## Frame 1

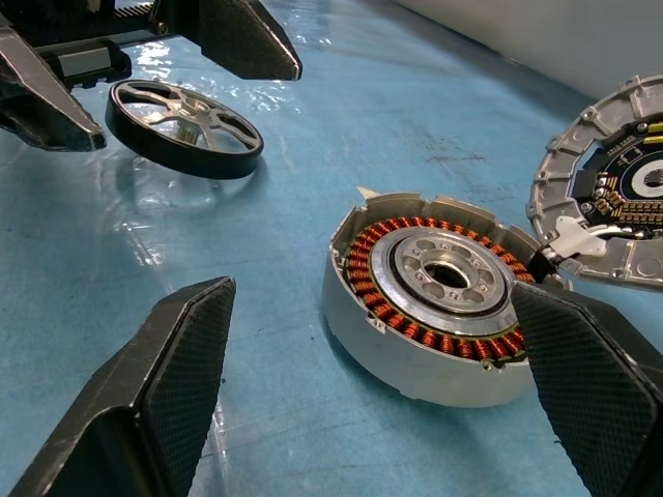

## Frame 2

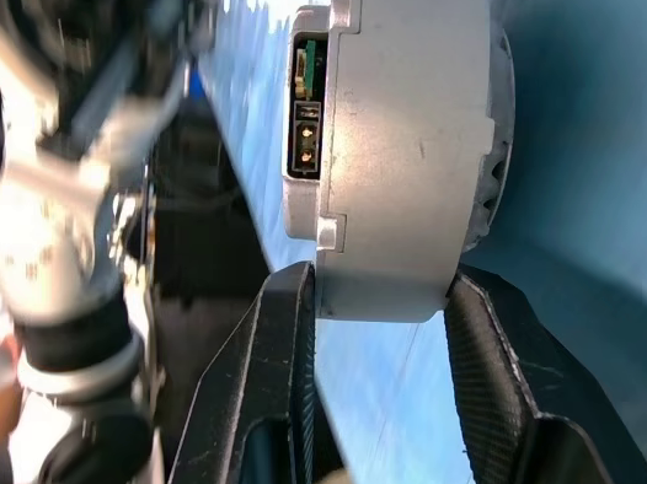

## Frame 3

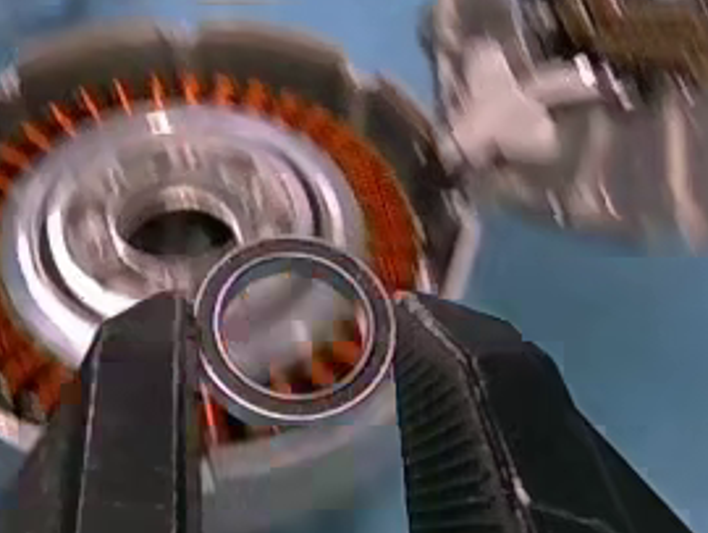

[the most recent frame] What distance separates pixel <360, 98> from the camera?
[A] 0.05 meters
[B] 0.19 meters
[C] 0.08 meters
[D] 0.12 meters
B
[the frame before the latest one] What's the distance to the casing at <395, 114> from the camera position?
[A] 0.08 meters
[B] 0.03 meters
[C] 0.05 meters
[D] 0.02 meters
A
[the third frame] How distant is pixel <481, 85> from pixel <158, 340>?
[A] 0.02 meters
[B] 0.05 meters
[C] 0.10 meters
C
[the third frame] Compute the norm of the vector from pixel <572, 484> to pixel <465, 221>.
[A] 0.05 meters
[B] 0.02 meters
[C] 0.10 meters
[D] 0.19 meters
C
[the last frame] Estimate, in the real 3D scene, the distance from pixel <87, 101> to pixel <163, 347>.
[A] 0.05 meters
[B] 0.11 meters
B
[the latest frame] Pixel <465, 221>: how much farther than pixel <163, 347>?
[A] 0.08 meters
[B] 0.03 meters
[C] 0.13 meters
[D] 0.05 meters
A
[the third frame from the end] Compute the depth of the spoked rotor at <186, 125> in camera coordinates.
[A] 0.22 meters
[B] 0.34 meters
A
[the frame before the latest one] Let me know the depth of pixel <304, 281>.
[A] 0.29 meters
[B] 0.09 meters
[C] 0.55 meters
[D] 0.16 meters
B
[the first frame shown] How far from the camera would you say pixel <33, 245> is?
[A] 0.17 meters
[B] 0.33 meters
A
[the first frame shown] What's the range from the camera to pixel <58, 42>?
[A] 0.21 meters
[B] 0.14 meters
B
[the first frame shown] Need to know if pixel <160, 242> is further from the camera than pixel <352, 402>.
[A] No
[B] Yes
B
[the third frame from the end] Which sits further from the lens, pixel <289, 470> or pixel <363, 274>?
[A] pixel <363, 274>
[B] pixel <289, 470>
A
